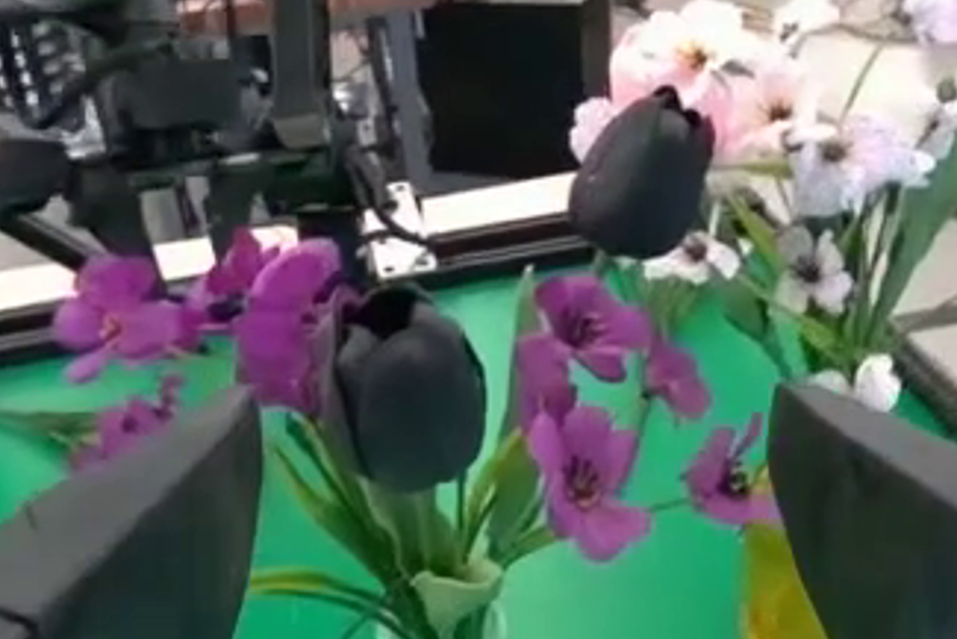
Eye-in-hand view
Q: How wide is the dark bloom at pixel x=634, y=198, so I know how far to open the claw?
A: Approx. 43 millimetres.
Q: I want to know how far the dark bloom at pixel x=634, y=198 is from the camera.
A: Approx. 250 millimetres.
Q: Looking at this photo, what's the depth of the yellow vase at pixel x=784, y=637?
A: Approx. 451 millimetres.
